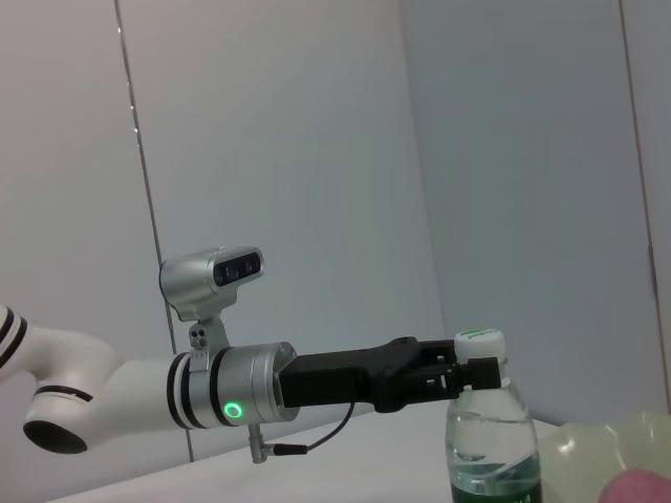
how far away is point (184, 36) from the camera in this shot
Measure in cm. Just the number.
80.7
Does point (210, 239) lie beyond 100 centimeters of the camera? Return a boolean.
false
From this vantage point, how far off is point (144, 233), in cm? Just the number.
79.2
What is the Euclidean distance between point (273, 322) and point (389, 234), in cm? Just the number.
21.3
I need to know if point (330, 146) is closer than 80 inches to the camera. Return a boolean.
true
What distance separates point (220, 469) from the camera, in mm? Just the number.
760
